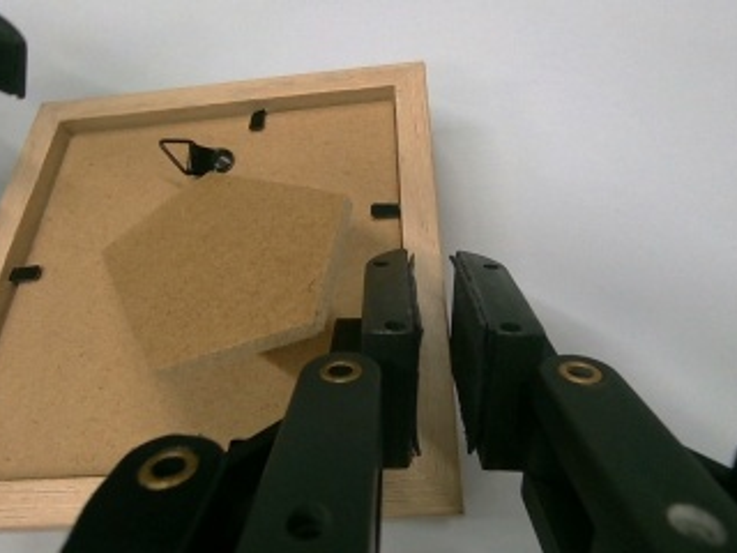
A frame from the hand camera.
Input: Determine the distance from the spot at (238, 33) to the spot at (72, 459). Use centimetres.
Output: 18.8 centimeters.
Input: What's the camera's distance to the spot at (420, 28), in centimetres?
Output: 19.5 centimeters.
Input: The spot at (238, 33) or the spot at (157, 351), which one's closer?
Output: The spot at (157, 351).
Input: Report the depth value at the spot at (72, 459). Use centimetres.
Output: 9.9 centimeters.
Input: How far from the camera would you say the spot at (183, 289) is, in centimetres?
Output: 10.3 centimeters.
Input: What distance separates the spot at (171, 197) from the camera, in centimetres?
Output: 13.7 centimeters.
